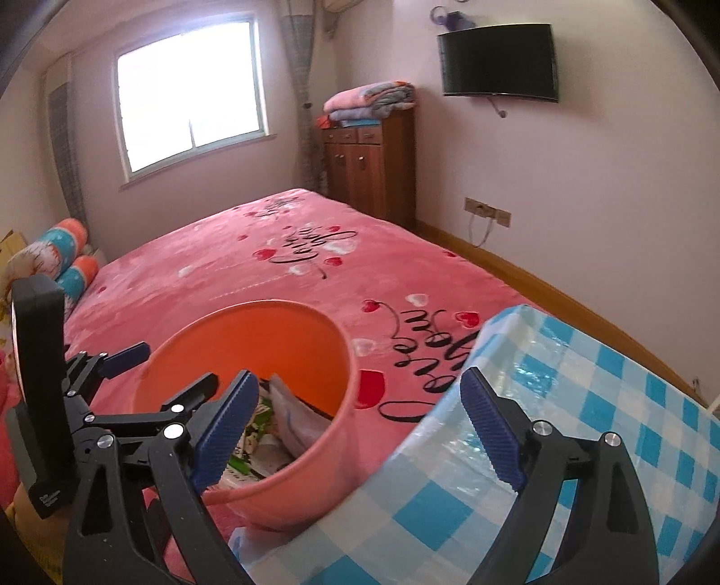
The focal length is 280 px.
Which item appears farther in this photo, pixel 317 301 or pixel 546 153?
pixel 546 153

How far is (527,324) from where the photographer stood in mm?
379

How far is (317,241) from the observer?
0.925m

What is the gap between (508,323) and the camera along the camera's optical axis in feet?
1.240

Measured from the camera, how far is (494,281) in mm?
662

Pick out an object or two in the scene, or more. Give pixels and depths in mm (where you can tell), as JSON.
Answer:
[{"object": "blue-and-white checked cloth", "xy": [563, 428]}, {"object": "bin", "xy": [324, 455], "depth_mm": 157}, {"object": "wipes pack", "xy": [293, 414], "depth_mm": 224}]

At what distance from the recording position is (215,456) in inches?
2.77

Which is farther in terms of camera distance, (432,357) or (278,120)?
(278,120)

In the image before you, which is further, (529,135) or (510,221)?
(510,221)

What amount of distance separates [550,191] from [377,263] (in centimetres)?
107.6

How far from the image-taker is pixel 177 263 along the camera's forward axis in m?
0.956

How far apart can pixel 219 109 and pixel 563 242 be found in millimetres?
2887

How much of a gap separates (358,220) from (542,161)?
1.010 metres

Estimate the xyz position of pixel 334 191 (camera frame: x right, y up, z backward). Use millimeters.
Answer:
(-265, 1000, -2474)

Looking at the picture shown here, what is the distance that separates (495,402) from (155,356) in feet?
0.950

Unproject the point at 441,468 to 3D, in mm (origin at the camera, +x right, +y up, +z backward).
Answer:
(79, -172, -233)

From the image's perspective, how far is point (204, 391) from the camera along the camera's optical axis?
6.25 inches

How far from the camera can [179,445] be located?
0.061 metres
